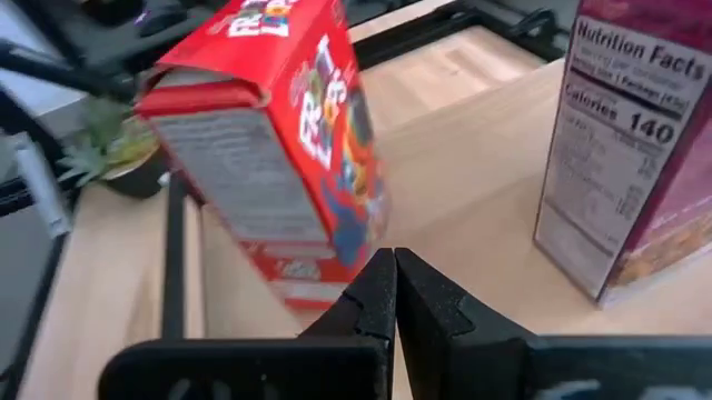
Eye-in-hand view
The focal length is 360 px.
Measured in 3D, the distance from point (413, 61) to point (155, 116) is 57.7 centimetres.
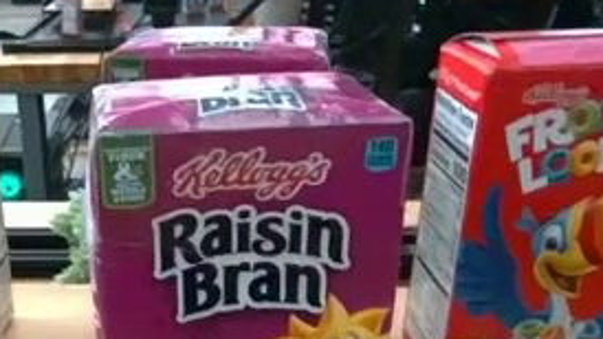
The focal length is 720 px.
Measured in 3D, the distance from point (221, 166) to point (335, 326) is 5.1 centimetres.
